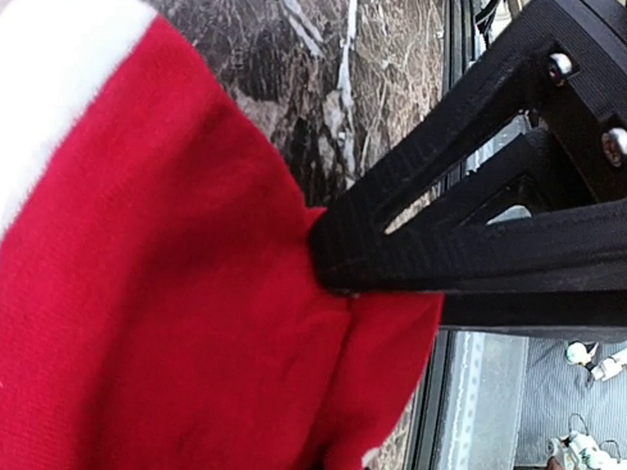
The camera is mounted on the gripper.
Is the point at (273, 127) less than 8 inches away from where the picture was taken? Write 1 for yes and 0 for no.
1
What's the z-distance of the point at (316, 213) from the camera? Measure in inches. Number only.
3.9
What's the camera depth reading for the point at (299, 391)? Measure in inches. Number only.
3.2
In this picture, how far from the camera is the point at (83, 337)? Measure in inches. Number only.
2.0
